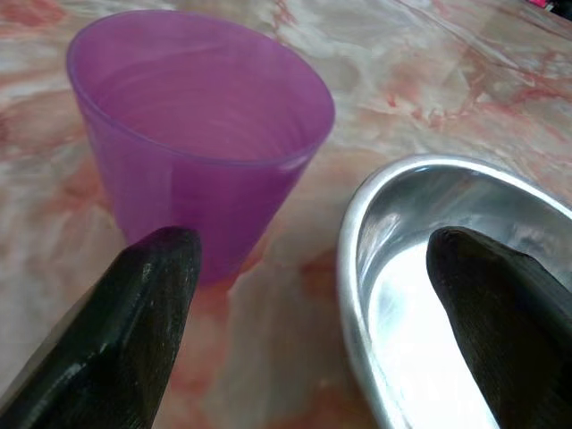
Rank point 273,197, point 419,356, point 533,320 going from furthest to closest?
point 419,356 → point 273,197 → point 533,320

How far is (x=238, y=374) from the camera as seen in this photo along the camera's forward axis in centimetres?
13.4

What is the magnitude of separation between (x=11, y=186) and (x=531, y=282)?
186 millimetres

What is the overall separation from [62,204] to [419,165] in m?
0.161

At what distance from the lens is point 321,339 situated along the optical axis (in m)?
0.152

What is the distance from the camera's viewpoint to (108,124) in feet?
0.238

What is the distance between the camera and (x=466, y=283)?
0.274 feet

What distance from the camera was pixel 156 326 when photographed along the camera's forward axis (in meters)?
0.068

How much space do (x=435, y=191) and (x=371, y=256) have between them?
0.048 metres

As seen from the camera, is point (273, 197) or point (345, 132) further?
point (345, 132)

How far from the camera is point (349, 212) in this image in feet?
0.473

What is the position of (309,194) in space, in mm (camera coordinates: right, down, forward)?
(12, -11, 201)

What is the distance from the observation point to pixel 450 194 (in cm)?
18.5

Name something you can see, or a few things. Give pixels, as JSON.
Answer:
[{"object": "cup", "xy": [197, 133]}]

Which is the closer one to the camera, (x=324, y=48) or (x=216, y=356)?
(x=216, y=356)

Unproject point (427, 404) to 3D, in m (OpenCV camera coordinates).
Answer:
(0.057, 0.078, 0.148)

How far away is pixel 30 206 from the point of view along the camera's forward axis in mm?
151

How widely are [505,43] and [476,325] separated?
0.562m
